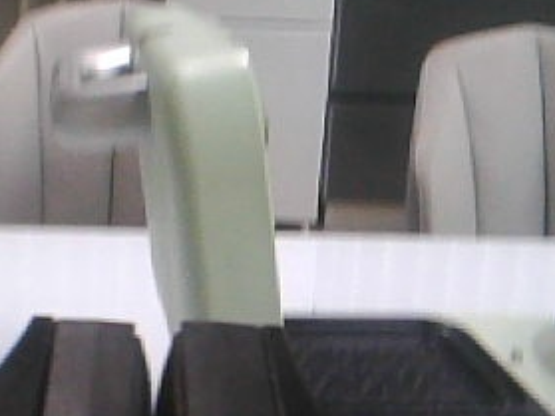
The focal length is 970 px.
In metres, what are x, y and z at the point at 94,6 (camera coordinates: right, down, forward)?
(-0.308, -0.340, 1.616)

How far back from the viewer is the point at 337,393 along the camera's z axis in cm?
51.2

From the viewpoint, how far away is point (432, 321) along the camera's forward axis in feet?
1.978

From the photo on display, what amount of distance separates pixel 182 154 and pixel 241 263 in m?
0.041

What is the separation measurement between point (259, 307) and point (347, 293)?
1.627 ft

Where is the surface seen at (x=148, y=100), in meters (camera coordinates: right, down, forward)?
(-0.046, -0.038, 0.344)

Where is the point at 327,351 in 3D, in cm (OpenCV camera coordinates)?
(2.7, 8.1, 56.3)

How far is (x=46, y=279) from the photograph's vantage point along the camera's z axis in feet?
2.603

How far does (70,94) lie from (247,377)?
0.897ft

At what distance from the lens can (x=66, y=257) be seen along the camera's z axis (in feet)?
2.787

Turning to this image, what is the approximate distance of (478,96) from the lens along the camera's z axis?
1427 millimetres

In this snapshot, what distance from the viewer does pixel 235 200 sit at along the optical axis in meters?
0.313

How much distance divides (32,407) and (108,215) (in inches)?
61.07

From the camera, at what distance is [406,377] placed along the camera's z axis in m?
0.537

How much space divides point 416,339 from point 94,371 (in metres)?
0.501

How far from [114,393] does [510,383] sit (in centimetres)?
45.9

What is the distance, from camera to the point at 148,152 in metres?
0.361

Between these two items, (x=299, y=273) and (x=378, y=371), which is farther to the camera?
(x=299, y=273)

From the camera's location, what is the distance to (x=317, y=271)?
0.861 meters
